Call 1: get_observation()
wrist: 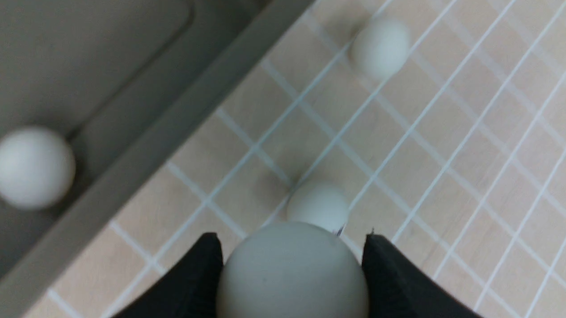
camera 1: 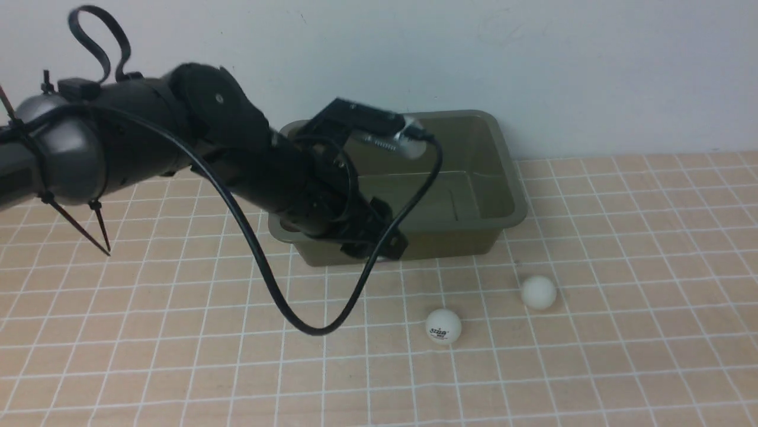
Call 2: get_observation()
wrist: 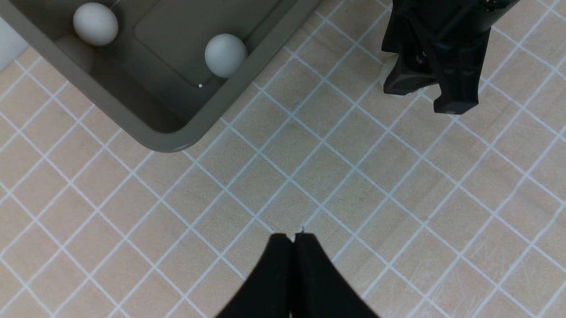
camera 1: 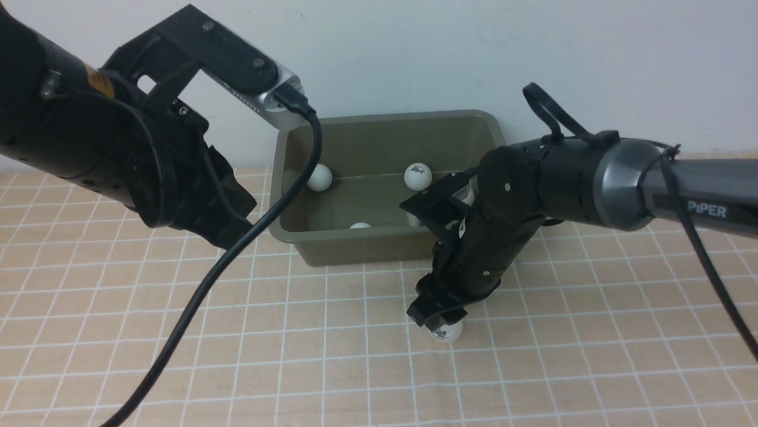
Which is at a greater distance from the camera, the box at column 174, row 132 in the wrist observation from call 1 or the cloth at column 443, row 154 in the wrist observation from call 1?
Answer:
the cloth
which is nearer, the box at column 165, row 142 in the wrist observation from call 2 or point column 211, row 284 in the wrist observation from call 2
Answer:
the box at column 165, row 142 in the wrist observation from call 2
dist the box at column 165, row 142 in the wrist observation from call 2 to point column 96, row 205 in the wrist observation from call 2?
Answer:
about 14.0 centimeters
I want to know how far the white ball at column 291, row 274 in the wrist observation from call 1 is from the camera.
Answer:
about 9.6 centimeters
